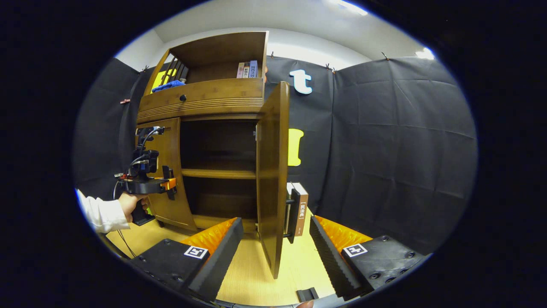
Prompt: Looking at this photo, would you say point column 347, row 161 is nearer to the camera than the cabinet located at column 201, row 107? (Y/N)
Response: N.

